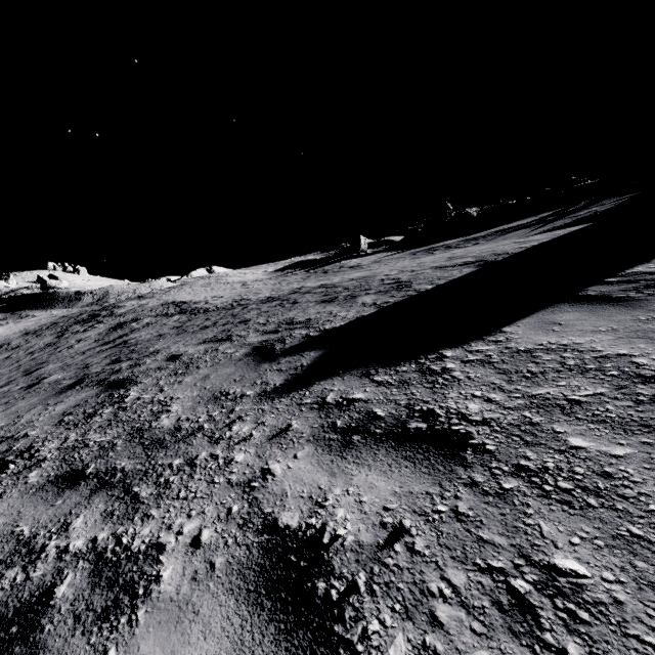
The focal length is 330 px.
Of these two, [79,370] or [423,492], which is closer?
[423,492]

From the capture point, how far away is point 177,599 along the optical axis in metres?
1.37

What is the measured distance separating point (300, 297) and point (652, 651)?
37.5 ft

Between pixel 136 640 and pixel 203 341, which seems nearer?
pixel 136 640

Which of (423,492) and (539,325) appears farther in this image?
(539,325)

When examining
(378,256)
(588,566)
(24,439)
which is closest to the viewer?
(588,566)

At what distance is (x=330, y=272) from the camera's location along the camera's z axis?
27.9 m

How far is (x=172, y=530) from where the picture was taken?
1776 mm

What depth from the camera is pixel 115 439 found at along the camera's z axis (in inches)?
125

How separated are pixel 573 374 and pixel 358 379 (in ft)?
5.46

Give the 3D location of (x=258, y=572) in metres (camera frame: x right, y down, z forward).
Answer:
(-0.30, 1.05, 1.40)

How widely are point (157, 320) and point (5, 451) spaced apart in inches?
581

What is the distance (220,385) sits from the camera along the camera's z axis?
4008mm

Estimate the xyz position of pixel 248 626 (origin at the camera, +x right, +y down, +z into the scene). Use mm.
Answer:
(-289, 1092, 1194)

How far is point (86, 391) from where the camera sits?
545 cm

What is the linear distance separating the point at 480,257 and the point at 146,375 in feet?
29.9

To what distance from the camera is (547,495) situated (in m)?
1.42

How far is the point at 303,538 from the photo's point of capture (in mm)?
1515

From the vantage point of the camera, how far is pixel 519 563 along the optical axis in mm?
1178

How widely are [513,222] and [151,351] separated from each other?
113 feet

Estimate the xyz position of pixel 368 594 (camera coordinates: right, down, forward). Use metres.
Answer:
(0.15, 0.98, 1.20)

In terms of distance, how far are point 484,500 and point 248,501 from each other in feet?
4.04

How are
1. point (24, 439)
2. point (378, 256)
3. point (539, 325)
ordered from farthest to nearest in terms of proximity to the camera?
point (378, 256) → point (24, 439) → point (539, 325)
